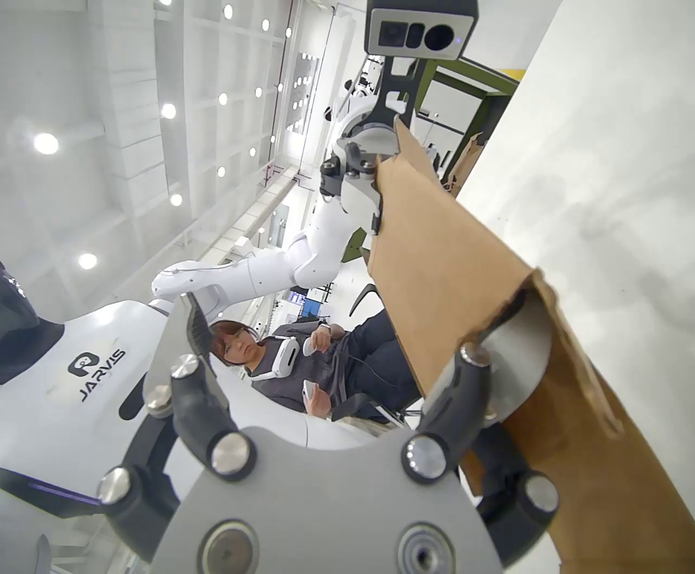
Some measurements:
Operator: What's the range from the camera to the spot at (370, 401)? Roughly is fine. Reply in plain English.
Robot: The camera is 3 ft from the spot at (370, 401).
Operator: What's the distance from my viewpoint to the spot at (191, 44)? Roughly is fine. Reply in plain English.
Robot: I'd say 13 ft.
Operator: Which is the closer of the two, the spot at (263, 124) or the spot at (96, 193)? Reply in plain English.
Robot: The spot at (96, 193).
Operator: Give an estimate of the distance between the spot at (96, 193) and the spot at (263, 124). Roughly is fine. Reply in plain English.
Robot: I get 14 ft.
Operator: So how far away from us is the spot at (155, 12) in this picture? Roughly is fine. Reply in plain English.
Robot: 11 ft, roughly.
Operator: How much distance lies between the spot at (370, 401) and the spot at (132, 529), point to point? Roughly is fine. Reply in plain English.
Robot: Roughly 3 ft in a straight line.
